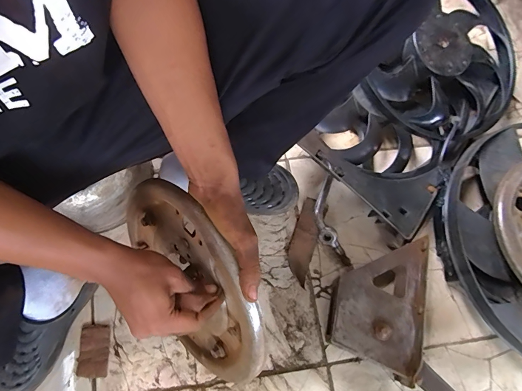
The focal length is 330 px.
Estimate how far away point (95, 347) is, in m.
0.586
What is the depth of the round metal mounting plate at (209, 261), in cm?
45.1
